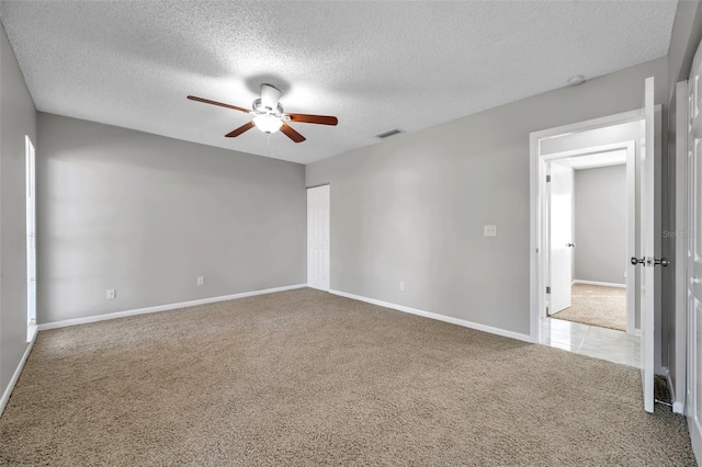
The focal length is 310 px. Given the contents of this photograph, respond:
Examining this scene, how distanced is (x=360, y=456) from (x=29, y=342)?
3438mm

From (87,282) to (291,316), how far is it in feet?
8.43

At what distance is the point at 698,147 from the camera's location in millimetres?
1485

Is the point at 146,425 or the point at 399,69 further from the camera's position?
the point at 399,69

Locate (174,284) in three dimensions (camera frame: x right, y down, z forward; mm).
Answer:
(-2599, 753, 4508)

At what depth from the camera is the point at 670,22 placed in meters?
2.00

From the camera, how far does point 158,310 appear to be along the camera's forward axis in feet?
14.2

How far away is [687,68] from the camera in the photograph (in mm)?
1804

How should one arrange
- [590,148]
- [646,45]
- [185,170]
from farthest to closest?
[185,170], [590,148], [646,45]

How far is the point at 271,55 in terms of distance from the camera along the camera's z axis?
2357mm

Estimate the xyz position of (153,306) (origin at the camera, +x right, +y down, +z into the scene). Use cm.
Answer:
(-280, 103, 432)

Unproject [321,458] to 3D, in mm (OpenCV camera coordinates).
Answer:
(-145, 1122, 1521)

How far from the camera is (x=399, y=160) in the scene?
14.4 ft

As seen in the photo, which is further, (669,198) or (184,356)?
(184,356)

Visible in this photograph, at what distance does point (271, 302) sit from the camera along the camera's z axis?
4.86 m

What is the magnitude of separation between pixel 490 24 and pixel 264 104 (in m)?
1.90

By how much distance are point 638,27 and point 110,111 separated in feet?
16.2

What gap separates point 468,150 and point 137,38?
328cm

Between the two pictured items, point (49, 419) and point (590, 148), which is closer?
point (49, 419)

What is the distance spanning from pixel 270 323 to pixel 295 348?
89 cm

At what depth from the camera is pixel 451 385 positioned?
2238mm

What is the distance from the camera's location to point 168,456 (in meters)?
1.54

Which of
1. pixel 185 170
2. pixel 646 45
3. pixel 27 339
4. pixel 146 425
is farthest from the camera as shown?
pixel 185 170
